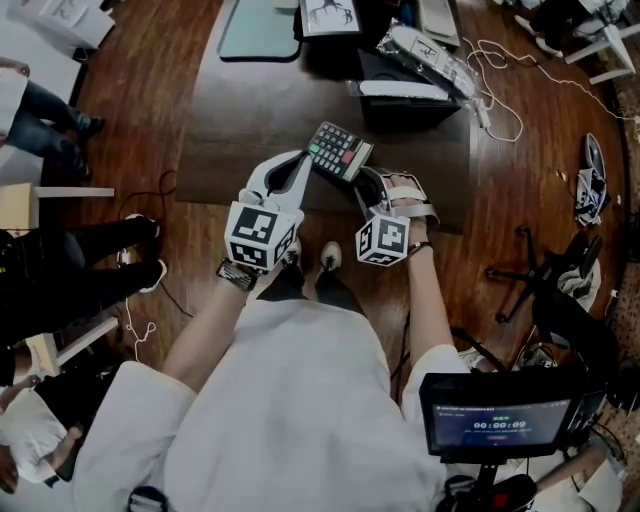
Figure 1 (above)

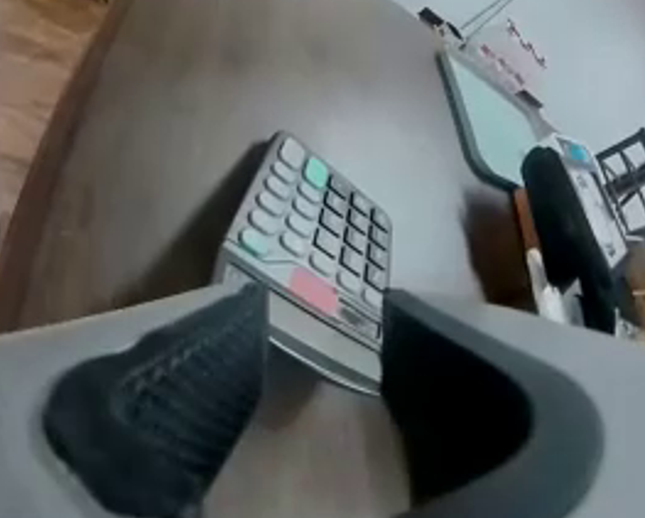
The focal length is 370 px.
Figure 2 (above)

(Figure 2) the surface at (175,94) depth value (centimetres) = 20
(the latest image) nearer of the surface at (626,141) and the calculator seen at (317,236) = calculator seen at (317,236)
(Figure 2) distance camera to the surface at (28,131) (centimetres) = 72
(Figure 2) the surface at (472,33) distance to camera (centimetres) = 235
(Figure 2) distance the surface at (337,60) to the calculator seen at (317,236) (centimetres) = 20
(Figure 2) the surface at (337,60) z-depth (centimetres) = 32
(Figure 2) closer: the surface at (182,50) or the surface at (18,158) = surface at (182,50)
